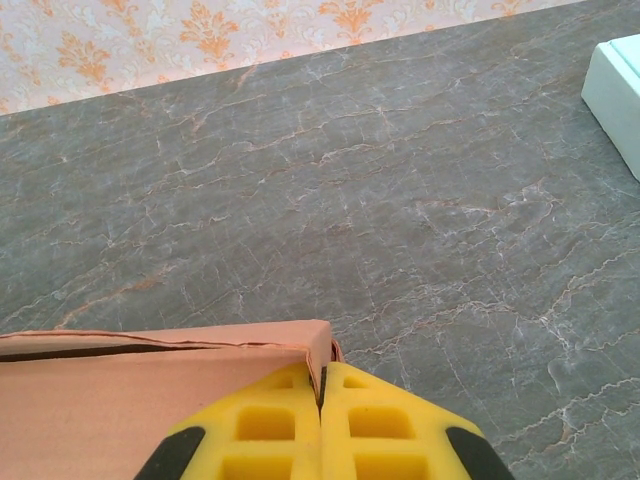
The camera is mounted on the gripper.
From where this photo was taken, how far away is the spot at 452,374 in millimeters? 192 millimetres
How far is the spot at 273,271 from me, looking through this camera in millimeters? 249 millimetres
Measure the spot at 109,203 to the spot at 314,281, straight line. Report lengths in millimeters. 198 millimetres
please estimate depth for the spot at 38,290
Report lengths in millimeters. 282 millimetres
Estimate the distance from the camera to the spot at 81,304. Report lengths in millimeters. 266 millimetres
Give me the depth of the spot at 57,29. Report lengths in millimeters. 386 millimetres
